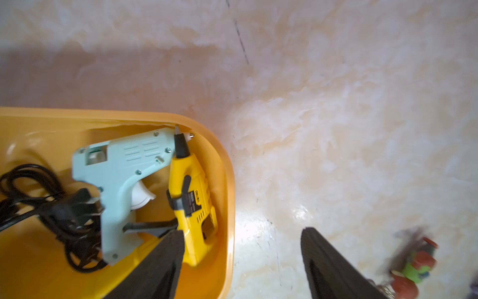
The lateral and vertical move bringing the gripper in line with the yellow glue gun seen at (x=197, y=168) is 4.2 centimeters to the left and 0.0 centimeters up.
The pale blue-green glue gun seen at (x=121, y=165) lies ahead of the gripper tips, along the gripper axis, by 6.9 centimeters.
Along where the gripper points, the separation between its tips and the yellow glue gun seen at (x=197, y=168) is 7.2 centimeters.
To bring the jaws onto the pale blue-green glue gun seen at (x=121, y=165) vertically in the wrist view, the gripper should travel 0.4 centimeters up.
The pale blue-green glue gun seen at (x=121, y=165) is positioned to the gripper's left.
